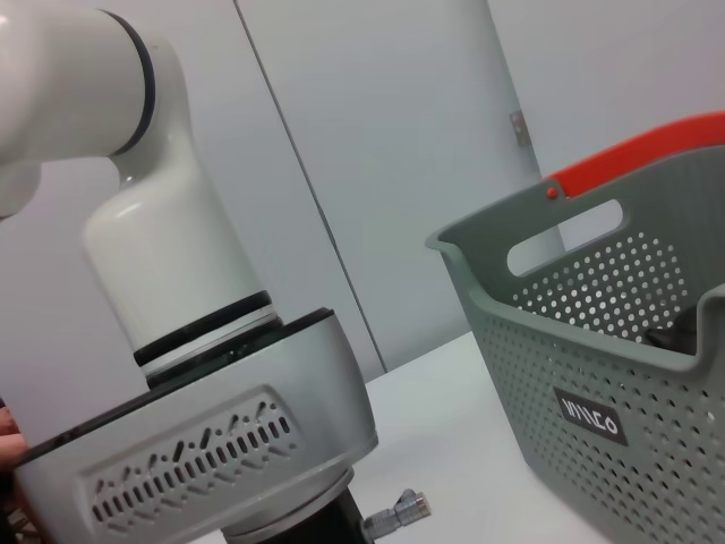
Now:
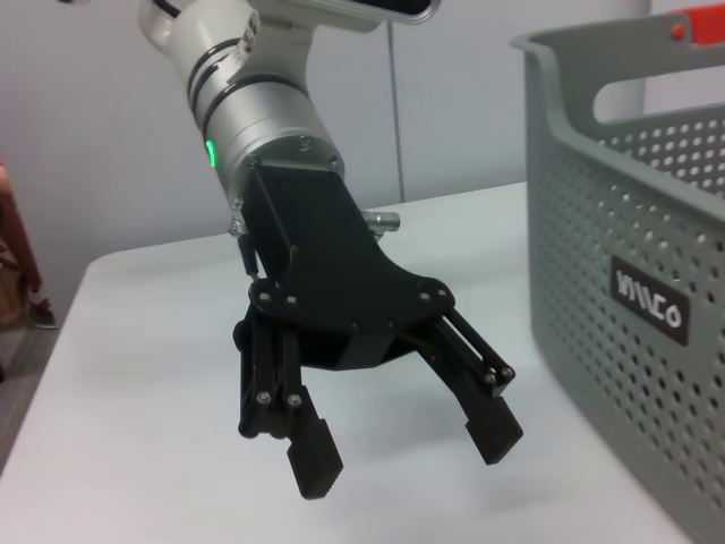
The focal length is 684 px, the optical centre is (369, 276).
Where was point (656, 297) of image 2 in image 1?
[594, 413]
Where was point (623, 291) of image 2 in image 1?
[572, 414]
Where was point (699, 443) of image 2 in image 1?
[669, 520]
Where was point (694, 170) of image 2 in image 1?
[607, 288]
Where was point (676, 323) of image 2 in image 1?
[615, 430]
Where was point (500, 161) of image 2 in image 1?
[457, 312]
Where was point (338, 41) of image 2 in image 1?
[292, 258]
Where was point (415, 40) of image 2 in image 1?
[354, 238]
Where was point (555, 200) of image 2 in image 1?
[500, 351]
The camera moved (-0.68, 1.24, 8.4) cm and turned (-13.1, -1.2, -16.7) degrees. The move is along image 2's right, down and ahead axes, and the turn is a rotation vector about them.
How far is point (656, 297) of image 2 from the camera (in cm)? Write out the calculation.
In image 1: (594, 413)
Lens distortion: small
With the camera's turn undone = (594, 413) rotated by (13.1, 1.2, 16.7) degrees = (577, 317)
Shift in x = 577 − 656 = -79 px
Pixels from centre = 577 − 369 = 208 px
Depth = (focal length × move right − pixels from centre × move ahead) / shift = (684 × (-0.68) − 208 × 8.4) / (-79) = (-465.12 − 1747.2) / (-79) = -2212.32 / (-79) = 28.0 cm
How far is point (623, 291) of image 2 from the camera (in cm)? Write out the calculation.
In image 1: (572, 414)
Lens distortion: small
With the camera's turn undone = (572, 414) rotated by (13.1, 1.2, 16.7) degrees = (557, 311)
Shift in x = 557 − 623 = -66 px
Pixels from centre = 557 − 369 = 188 px
Depth = (focal length × move right − pixels from centre × move ahead) / shift = (684 × (-0.68) − 188 × 8.4) / (-66) = (-465.12 − 1579.2) / (-66) = -2044.32 / (-66) = 31.0 cm
